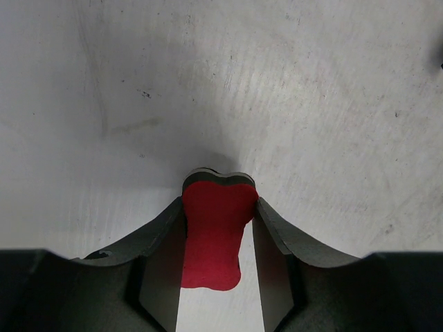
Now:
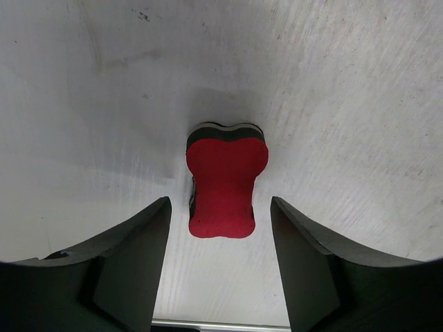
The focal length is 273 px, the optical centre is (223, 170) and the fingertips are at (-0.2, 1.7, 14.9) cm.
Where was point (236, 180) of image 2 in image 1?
[226, 225]
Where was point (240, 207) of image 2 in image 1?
[227, 255]
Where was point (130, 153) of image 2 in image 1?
[124, 206]
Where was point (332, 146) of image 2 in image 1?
[296, 190]
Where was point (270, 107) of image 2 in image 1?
[246, 161]
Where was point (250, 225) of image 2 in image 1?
[236, 277]
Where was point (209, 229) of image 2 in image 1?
[194, 278]
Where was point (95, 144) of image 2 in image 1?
[92, 198]
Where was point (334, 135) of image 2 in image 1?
[297, 181]
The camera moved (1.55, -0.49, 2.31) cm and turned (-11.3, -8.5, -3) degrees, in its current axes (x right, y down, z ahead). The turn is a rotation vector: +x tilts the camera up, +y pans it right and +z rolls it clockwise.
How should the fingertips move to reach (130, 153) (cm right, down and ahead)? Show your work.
Same point in image 1: (124, 206)
Lens distortion: small
Corrected for the turn = (124, 206) rotated by (11.3, 8.5, 3) degrees = (168, 148)
Parallax in x = 168 - 130 = 38 px
Pixels from centre = 168 - 223 = -55 px
Depth = (focal length * move right - pixels from centre * move ahead) / parallax = (273 * 1.55 - (-55) * 2.31) / 38 = (423.15 - (-127.05)) / 38 = 550.2 / 38 = 14.5 cm
Right of the camera = (x - centre x) * depth / focal length = (130 - 223) * 14.5 / 273 = -4.9 cm
Down from the camera = (y - centre y) * depth / focal length = (153 - 170) * 14.5 / 273 = -0.9 cm
Offset = (right, down, depth) - fingertips = (-4.9, -0.9, 14.5) - (-0.2, 1.7, 14.9) = (-4.7, -2.6, -0.4) cm
Between the fingers? no
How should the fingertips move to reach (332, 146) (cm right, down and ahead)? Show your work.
Same point in image 1: (296, 190)
Lens distortion: small
Corrected for the turn = (296, 190) rotated by (11.3, 8.5, 3) degrees = (342, 141)
Parallax in x = 342 - 332 = 10 px
Pixels from centre = 342 - 223 = 119 px
Depth = (focal length * move right - pixels from centre * move ahead) / parallax = (273 * 1.55 - 119 * 2.31) / 10 = (423.15 - 274.89) / 10 = 148.26 / 10 = 14.8 cm
Right of the camera = (x - centre x) * depth / focal length = (332 - 223) * 14.8 / 273 = 5.9 cm
Down from the camera = (y - centre y) * depth / focal length = (146 - 170) * 14.8 / 273 = -1.3 cm
Offset = (right, down, depth) - fingertips = (5.9, -1.3, 14.8) - (-0.2, 1.7, 14.9) = (6.1, -3.0, -0.1) cm
Between the fingers? no
